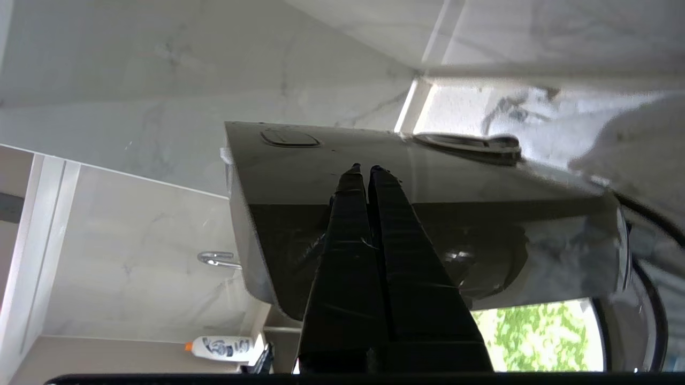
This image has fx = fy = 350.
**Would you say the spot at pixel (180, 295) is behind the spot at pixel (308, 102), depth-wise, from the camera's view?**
yes

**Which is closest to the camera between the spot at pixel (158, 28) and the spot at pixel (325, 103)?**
the spot at pixel (158, 28)

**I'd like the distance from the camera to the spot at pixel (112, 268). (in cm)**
~115.3 centimeters

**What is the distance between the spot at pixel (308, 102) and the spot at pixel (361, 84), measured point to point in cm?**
~12.3 centimeters

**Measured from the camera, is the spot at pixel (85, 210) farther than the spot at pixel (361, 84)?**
yes

